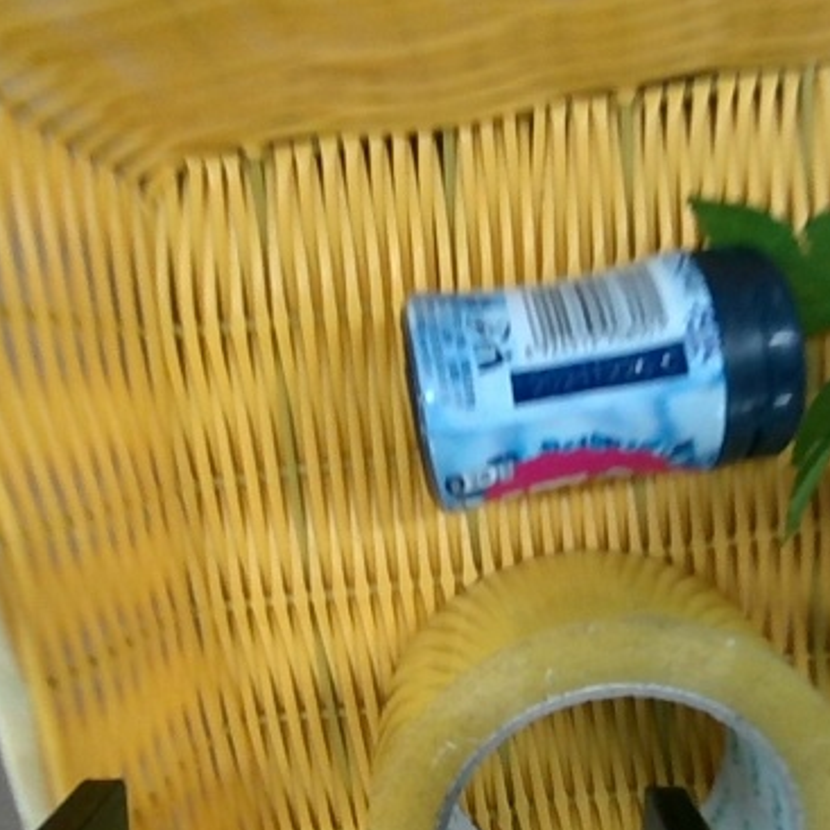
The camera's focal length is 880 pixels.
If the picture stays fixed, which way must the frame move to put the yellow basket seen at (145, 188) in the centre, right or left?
Left

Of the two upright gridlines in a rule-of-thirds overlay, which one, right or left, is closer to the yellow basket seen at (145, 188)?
Left

